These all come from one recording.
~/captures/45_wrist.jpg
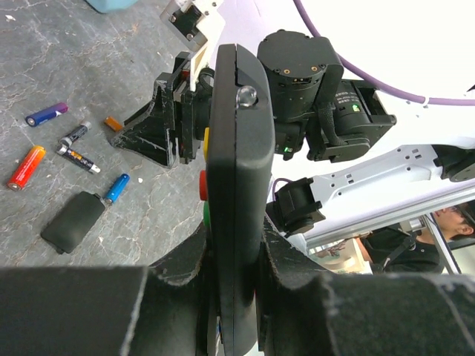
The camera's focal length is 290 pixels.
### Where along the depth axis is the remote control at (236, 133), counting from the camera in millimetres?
Approximately 59 millimetres.

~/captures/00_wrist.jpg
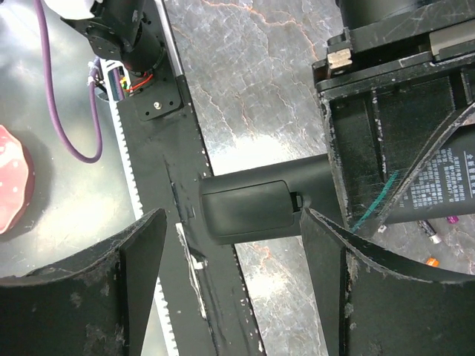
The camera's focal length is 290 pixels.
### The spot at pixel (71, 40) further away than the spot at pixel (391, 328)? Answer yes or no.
yes

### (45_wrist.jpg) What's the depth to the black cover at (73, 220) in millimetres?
It's 251 millimetres away.

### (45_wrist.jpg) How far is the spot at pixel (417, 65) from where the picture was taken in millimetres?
The depth is 683 millimetres.

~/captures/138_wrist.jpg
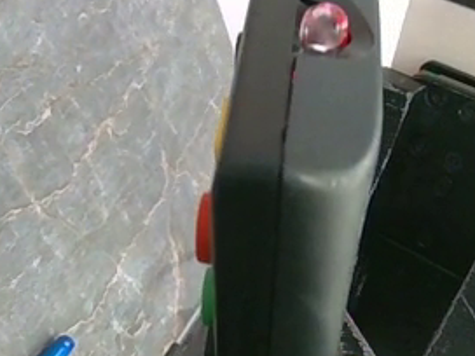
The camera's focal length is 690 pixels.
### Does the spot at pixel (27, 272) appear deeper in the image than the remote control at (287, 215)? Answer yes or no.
yes

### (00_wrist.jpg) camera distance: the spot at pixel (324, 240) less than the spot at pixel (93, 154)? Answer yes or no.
yes

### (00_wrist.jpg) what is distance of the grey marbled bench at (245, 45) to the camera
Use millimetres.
I'd say 412 millimetres.

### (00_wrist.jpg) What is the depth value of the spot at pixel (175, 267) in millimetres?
Roughly 396 millimetres from the viewpoint.

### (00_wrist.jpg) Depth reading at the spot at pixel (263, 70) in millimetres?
The camera is 401 millimetres from the spot at pixel (263, 70).

